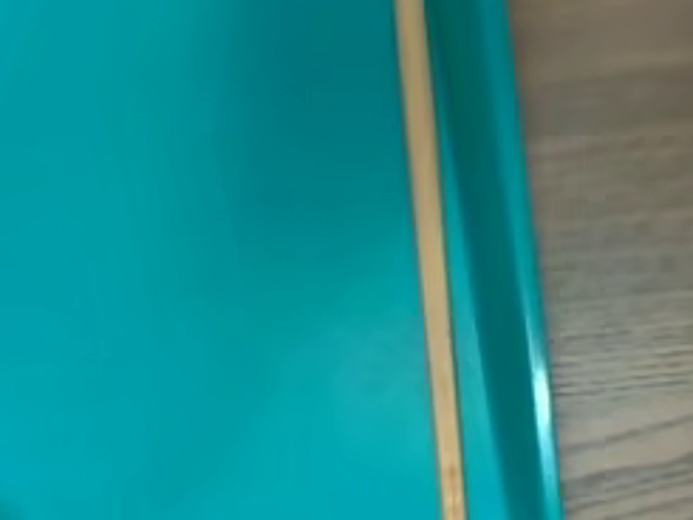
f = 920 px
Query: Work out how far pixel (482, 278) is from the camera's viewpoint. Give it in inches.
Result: about 8.9 in
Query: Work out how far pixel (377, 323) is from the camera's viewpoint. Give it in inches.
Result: about 9.3 in
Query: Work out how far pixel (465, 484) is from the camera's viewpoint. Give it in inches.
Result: about 10.1 in
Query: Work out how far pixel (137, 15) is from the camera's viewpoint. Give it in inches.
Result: about 8.2 in
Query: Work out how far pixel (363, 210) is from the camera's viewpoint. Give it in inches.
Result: about 8.8 in
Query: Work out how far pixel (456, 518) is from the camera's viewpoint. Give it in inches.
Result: about 10.2 in
